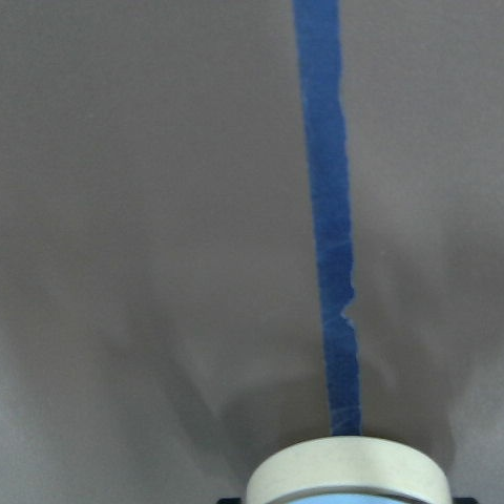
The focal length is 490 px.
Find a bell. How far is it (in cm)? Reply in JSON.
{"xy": [342, 476], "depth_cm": 12.1}
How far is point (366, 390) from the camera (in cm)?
15.2
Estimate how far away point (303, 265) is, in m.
0.136
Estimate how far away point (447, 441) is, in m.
0.156
